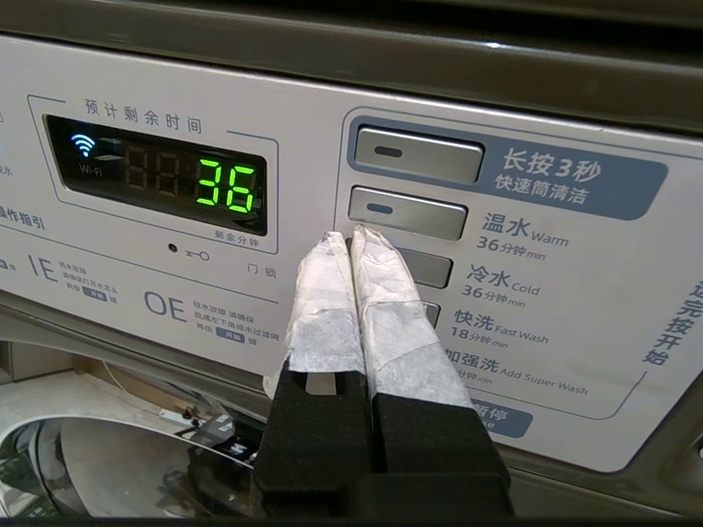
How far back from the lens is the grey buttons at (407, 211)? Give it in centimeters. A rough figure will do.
13 centimeters.
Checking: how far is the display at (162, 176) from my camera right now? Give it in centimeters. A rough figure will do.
Around 14 centimeters.
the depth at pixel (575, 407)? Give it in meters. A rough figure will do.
It's about 0.15 meters away.
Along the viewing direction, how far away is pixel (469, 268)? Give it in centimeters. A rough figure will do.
It's roughly 13 centimeters from the lens.
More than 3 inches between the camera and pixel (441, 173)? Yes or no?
yes
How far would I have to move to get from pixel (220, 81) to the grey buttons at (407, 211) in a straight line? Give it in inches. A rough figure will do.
I get 2 inches.
